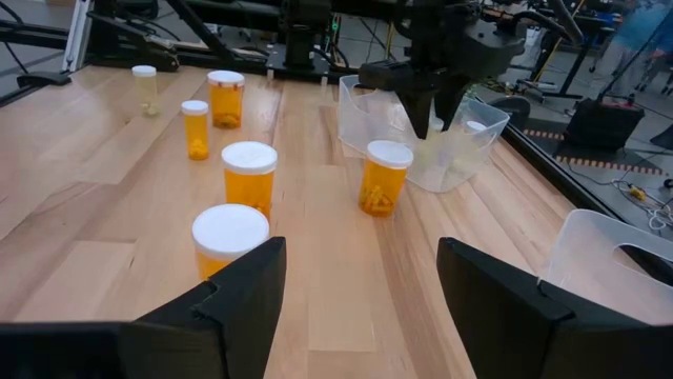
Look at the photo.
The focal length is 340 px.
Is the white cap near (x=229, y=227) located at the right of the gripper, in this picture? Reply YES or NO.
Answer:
NO
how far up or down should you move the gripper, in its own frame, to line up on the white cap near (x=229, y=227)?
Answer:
0.040m down
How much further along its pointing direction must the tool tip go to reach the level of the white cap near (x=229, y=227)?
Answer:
0.096m
